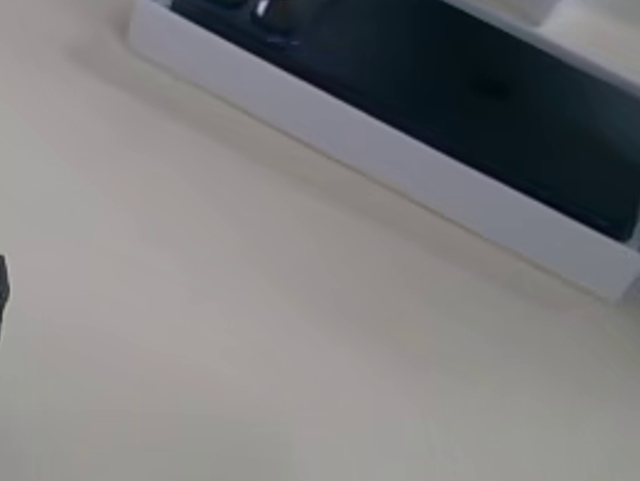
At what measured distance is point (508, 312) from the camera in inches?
10.95

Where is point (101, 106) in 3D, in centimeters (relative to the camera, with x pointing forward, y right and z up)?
(27.6, -6.4, 3.9)

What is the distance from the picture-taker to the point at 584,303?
29.2cm

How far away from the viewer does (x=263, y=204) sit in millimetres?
273

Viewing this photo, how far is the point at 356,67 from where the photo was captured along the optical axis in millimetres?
296

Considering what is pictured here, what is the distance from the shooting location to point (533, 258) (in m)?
0.295

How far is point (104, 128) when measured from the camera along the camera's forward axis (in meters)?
0.271

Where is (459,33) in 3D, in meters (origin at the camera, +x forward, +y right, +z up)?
(0.329, 0.047, 0.070)

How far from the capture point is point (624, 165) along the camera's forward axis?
30.9 centimetres

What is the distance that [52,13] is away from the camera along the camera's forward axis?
0.295m

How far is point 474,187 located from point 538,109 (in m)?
0.046

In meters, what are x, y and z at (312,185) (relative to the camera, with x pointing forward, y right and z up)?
(0.285, -0.003, 0.016)

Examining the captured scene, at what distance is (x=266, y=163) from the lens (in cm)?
28.4
